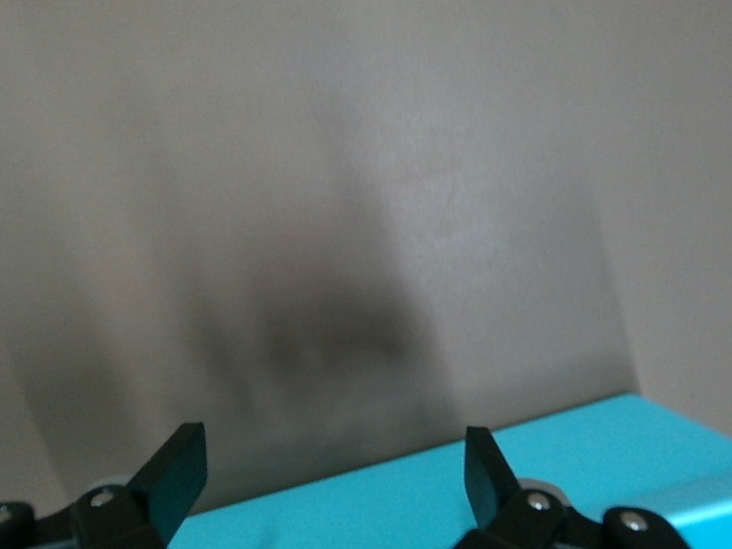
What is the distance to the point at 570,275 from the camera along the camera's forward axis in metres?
0.235

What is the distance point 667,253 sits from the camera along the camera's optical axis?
23.4cm

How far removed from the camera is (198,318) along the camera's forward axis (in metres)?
0.239

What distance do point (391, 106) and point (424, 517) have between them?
191 millimetres

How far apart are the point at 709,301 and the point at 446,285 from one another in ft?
0.469

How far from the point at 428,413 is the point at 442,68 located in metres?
0.183

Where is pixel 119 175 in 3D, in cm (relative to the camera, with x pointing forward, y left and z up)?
(23.0, 13.0, 5.3)

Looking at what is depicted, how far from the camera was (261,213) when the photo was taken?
0.232m

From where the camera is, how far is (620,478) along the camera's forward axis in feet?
0.555

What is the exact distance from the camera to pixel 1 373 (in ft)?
0.796

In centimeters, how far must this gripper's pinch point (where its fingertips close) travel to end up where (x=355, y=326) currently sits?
8.2

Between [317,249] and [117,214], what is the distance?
0.352 ft

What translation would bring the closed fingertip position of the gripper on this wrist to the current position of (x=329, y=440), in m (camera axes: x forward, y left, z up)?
(0.083, 0.011, -0.032)

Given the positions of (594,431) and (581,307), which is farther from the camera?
(581,307)

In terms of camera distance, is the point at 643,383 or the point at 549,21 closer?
the point at 549,21

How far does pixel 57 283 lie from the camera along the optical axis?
0.237 metres

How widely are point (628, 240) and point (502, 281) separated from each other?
7.0 centimetres

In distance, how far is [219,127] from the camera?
227 millimetres

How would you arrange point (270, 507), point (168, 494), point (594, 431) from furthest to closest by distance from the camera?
1. point (270, 507)
2. point (594, 431)
3. point (168, 494)

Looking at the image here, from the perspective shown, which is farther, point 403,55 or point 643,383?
point 643,383

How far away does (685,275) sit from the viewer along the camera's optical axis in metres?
0.235

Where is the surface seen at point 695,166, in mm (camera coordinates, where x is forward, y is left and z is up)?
(228, -170, 57)

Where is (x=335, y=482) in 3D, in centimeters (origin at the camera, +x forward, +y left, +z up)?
(23.8, 1.8, -11.1)

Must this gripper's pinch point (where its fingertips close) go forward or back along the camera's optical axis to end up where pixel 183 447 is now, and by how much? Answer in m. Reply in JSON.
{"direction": "back", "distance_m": 0.032}

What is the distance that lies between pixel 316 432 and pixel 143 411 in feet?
0.318

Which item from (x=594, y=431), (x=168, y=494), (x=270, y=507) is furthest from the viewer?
(x=270, y=507)

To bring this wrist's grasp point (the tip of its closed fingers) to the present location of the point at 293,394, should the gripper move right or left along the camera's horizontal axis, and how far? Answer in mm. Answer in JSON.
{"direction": "left", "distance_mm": 31}
